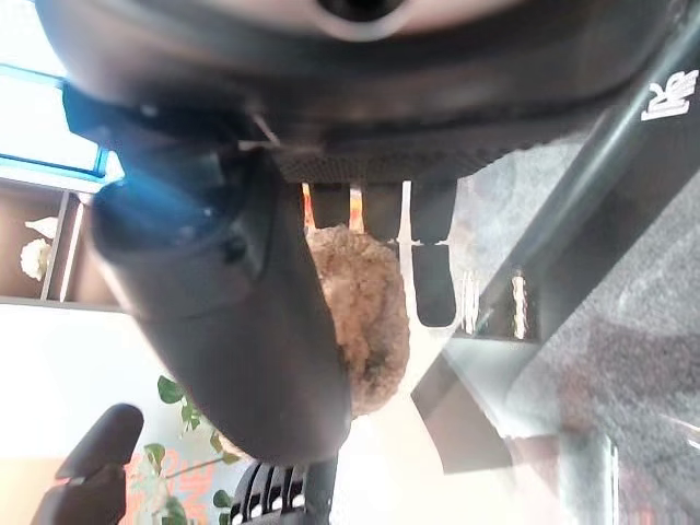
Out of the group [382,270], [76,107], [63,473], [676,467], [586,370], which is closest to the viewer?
[76,107]

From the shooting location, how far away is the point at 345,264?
0.106 meters

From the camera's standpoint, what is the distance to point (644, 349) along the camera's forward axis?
208 mm

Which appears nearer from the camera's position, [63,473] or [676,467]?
[63,473]

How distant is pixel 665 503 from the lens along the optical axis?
7.47 inches

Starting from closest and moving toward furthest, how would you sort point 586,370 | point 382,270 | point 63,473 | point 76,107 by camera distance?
1. point 76,107
2. point 382,270
3. point 63,473
4. point 586,370

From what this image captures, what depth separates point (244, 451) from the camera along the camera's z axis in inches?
3.43

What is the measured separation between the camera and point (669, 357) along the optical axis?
19.4cm

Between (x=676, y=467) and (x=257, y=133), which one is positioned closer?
(x=257, y=133)

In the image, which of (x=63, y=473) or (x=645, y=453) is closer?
(x=63, y=473)

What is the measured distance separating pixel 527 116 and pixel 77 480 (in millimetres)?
217

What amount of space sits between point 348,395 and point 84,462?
149 mm

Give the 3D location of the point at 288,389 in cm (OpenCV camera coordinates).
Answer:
(-1.5, 2.7, 7.7)

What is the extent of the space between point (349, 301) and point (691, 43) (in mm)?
245

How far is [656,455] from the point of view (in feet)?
0.650

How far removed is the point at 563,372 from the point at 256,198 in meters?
0.284

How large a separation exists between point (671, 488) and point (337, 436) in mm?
225

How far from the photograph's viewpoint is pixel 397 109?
5.1cm

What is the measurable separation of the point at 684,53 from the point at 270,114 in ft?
0.838

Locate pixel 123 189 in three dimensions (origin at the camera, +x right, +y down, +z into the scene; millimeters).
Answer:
(-40, -15, 57)

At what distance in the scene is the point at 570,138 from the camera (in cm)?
25.1

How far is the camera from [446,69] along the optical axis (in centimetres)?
4.6

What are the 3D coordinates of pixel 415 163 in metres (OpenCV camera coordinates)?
(0.014, -0.024, 0.071)
